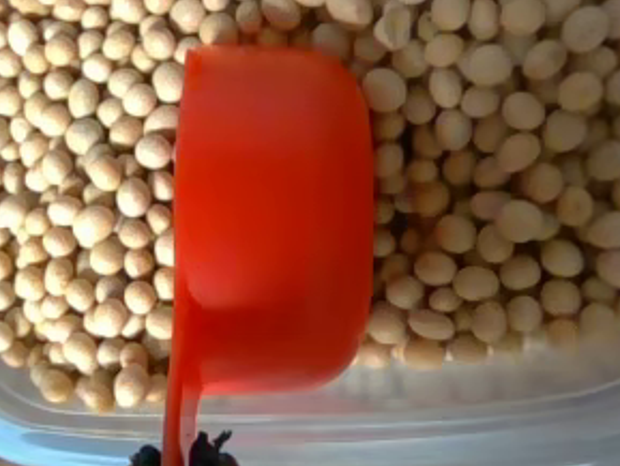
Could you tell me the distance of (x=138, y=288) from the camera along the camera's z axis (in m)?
0.137

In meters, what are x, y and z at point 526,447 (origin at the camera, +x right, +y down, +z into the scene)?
(0.032, 0.032, 0.111)

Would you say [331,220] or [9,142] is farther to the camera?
[9,142]

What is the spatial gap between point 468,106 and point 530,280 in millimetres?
32

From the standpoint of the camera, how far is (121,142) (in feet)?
0.462

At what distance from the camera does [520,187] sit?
129 millimetres

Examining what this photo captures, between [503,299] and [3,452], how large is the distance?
99 mm

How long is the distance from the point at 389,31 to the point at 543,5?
24 millimetres

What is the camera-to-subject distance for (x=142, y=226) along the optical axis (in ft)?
0.456

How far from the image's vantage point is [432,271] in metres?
0.131

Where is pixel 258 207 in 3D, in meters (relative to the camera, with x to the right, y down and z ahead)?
(-0.008, -0.004, 0.102)

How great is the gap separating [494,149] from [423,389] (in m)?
0.044

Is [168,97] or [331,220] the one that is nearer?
[331,220]

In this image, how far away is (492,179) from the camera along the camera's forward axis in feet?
0.424

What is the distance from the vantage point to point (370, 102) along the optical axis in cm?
13.0

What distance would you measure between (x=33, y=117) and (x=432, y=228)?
84 mm

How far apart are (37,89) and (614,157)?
108 millimetres

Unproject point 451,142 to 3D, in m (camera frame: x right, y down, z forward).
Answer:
(0.024, -0.016, 0.130)

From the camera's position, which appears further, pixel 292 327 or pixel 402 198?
pixel 402 198

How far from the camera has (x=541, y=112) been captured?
127mm

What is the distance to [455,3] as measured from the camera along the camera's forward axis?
12.8 centimetres
